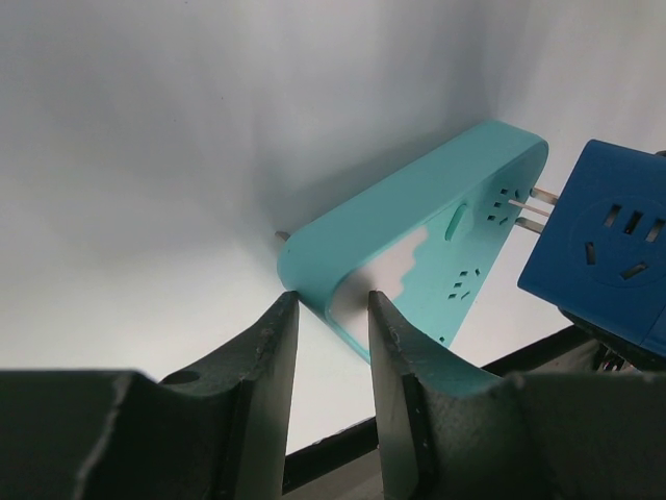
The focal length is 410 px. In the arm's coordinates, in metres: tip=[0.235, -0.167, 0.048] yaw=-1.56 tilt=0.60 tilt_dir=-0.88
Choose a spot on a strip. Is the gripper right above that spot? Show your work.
Strip: at (416, 234)
Going straight down, the gripper lands at: (331, 301)
Error right in the image ≈ 0.033 m
Error up in the image ≈ 0.022 m
Image right, in the arm's axes = (cos(yaw), sin(yaw)) = (cos(-1.56), sin(-1.56)) = (0.011, -1.000)
Image up, in the arm's axes = (-sin(yaw), cos(yaw)) = (1.000, 0.011)
Move = error right × image right + error up × image up = 0.033 × (0.011, -1.000) + 0.022 × (1.000, 0.011) = (0.022, -0.033) m
New position = tip + move = (0.235, -0.167) + (0.022, -0.033) = (0.257, -0.200) m
Distance to move = √(0.022² + (-0.033)²) = 0.040 m
Lined up (within 0.02 m)? 0.040 ≥ 0.02, so no
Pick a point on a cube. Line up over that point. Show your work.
Cube: at (609, 254)
Going straight down, the gripper lands at: (331, 301)
Error right in the image ≈ 0.082 m
Error up in the image ≈ 0.020 m
Image right, in the arm's axes = (cos(yaw), sin(yaw)) = (cos(-1.56), sin(-1.56)) = (0.011, -1.000)
Image up, in the arm's axes = (-sin(yaw), cos(yaw)) = (1.000, 0.011)
Move = error right × image right + error up × image up = 0.082 × (0.011, -1.000) + 0.020 × (1.000, 0.011) = (0.021, -0.082) m
New position = tip + move = (0.235, -0.167) + (0.021, -0.082) = (0.256, -0.249) m
Distance to move = √(0.021² + (-0.082)²) = 0.085 m
Already lined up (within 0.02 m)? 0.085 ≥ 0.02, so no
